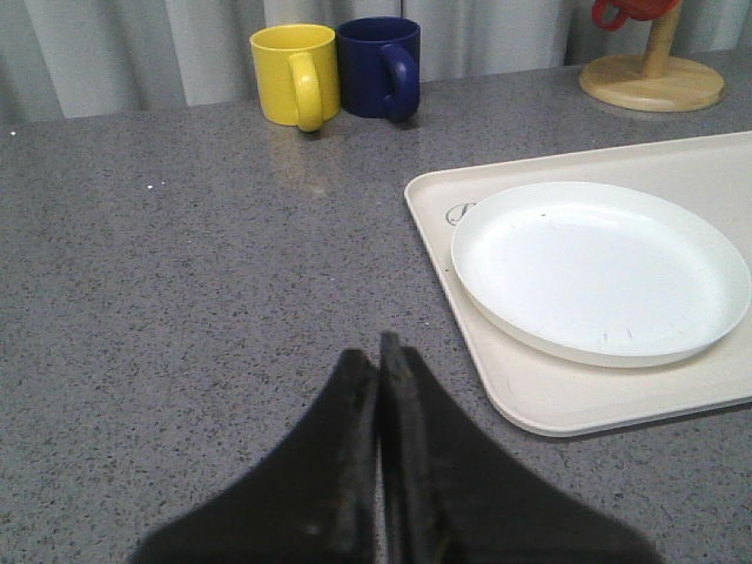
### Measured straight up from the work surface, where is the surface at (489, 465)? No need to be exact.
about 8 inches

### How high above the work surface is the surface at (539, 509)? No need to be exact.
about 8 inches

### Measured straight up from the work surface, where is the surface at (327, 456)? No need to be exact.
about 8 inches

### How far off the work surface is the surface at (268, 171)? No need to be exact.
about 0 inches

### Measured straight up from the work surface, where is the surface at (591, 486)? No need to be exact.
about 0 inches

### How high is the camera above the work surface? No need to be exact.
about 10 inches

